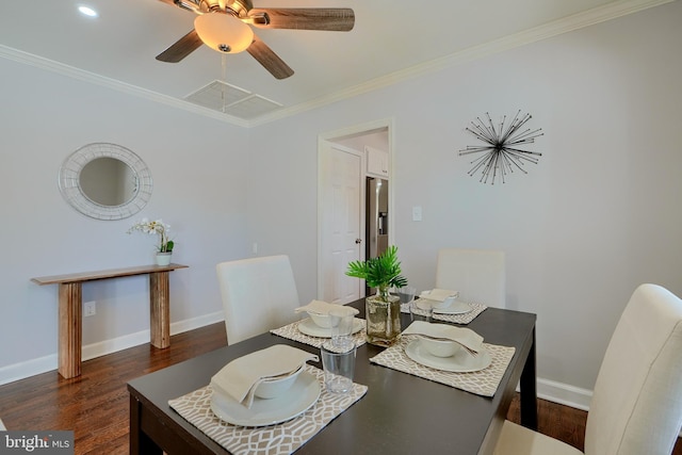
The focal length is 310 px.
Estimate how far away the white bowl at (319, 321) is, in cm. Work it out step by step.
Edges: (309, 317), (331, 320)
Actual span ≈ 9.1 cm
Span in the image = sqrt((331 - 309)^2 + (320 - 317)^2) = 22 px
Depth = focal length * actual span / span in the image = 310 * 9.1 / 22 = 128.2 cm
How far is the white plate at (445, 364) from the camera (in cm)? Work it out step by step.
Edges: (404, 350), (491, 362)
Actual span ≈ 28.2 cm
Span in the image = sqrt((491 - 404)^2 + (362 - 350)^2) = 88 px
Depth = focal length * actual span / span in the image = 310 * 28.2 / 88 = 99.3 cm
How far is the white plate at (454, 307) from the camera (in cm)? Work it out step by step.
Edges: (432, 310), (471, 306)
Actual span ≈ 19.3 cm
Span in the image = sqrt((471 - 432)^2 + (310 - 306)^2) = 39 px
Depth = focal length * actual span / span in the image = 310 * 19.3 / 39 = 153.4 cm
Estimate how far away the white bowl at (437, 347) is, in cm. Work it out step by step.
Edges: (420, 343), (460, 348)
Actual span ≈ 13.0 cm
Span in the image = sqrt((460 - 420)^2 + (348 - 343)^2) = 40 px
Depth = focal length * actual span / span in the image = 310 * 13.0 / 40 = 100.8 cm
